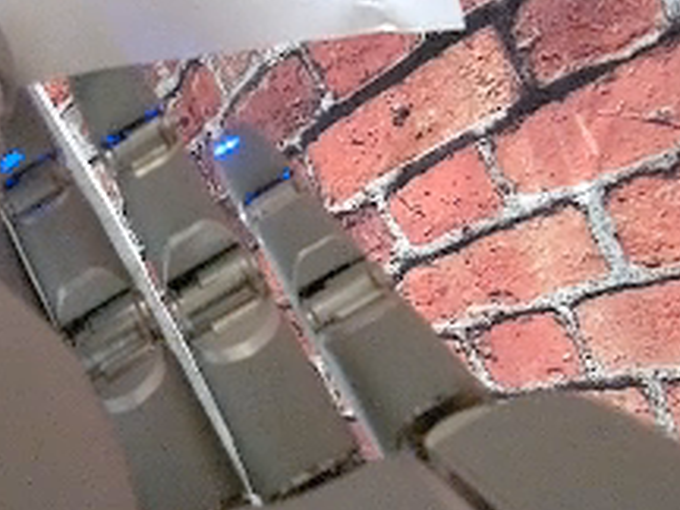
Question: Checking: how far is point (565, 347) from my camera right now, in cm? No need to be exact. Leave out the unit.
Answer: 60

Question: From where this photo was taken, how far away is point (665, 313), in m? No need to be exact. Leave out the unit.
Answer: 0.54

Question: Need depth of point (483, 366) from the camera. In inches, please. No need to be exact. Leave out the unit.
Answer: 26

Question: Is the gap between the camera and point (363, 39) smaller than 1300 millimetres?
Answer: yes

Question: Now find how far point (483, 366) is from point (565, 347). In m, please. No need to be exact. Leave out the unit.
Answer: 0.08

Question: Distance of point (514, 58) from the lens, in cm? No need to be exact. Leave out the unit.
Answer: 53

